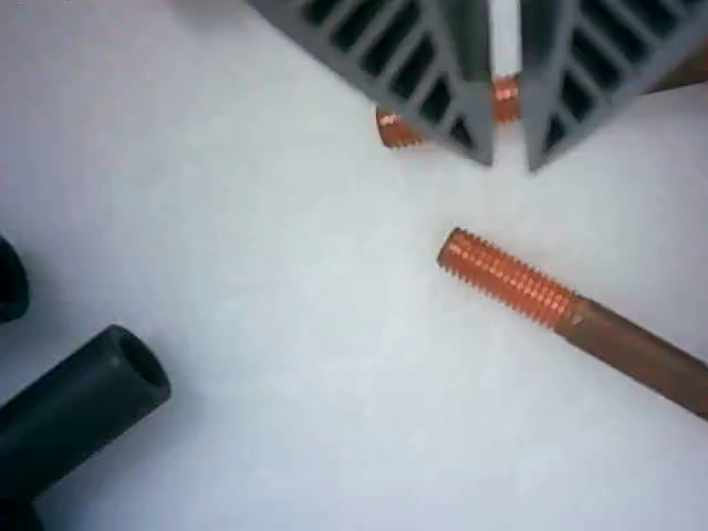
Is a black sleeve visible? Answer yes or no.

Yes

